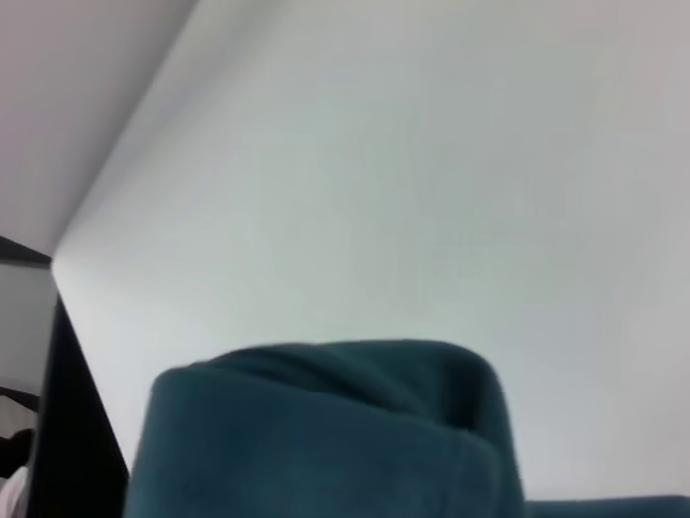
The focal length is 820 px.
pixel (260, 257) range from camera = 47.5 centimeters.
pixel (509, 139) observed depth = 36.1 centimeters.
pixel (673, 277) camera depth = 27.6 centimeters.
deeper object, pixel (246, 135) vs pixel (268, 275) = Pixel (246, 135).
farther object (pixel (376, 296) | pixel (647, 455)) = Pixel (376, 296).
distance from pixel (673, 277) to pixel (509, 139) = 10.9 centimeters.
